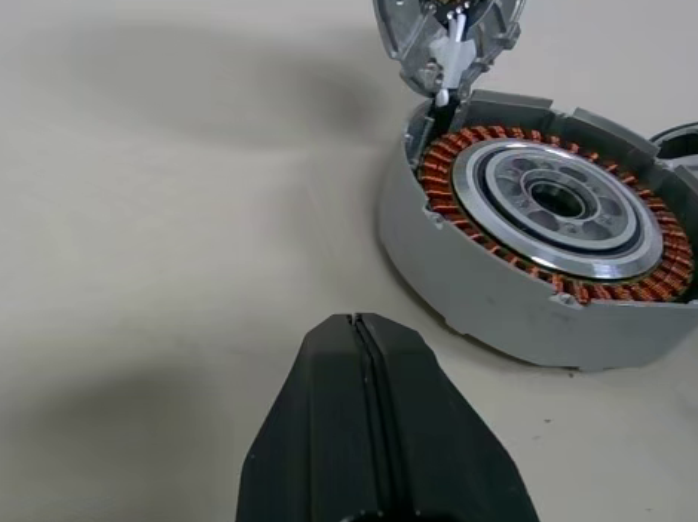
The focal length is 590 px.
Pixel (649, 313) is how far from the camera?
Approximately 13.8 cm.
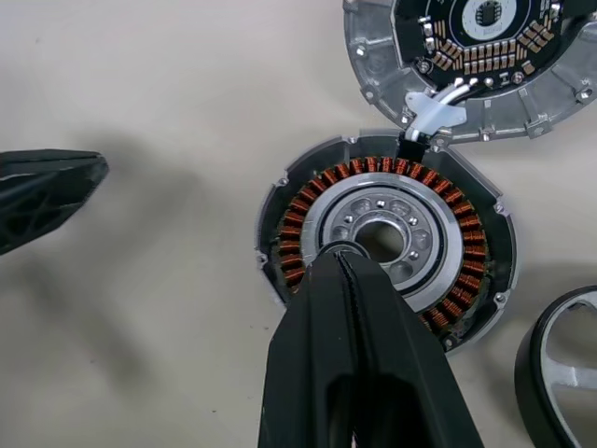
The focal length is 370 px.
Pixel (381, 21) is how far from the camera?
Approximately 12.2 cm.
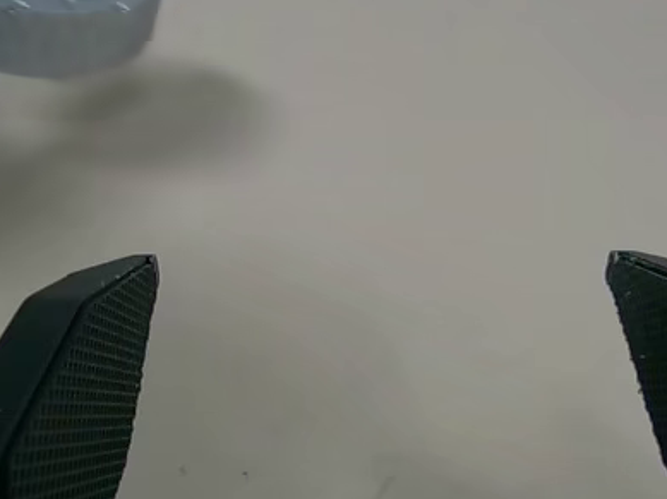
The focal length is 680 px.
Pixel (31, 18) is how far from the camera?
Approximately 20.2 cm.
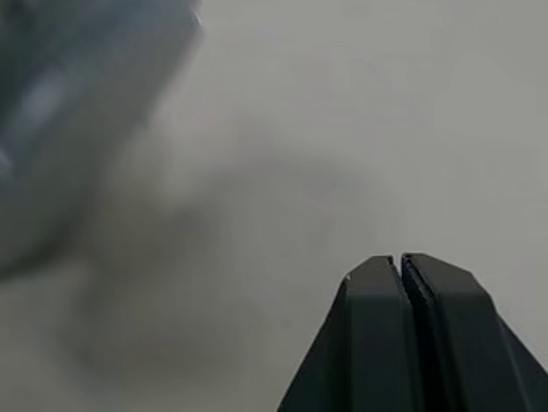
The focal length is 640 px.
Pixel (418, 348) is how far from the camera?
Approximately 7.3 cm.
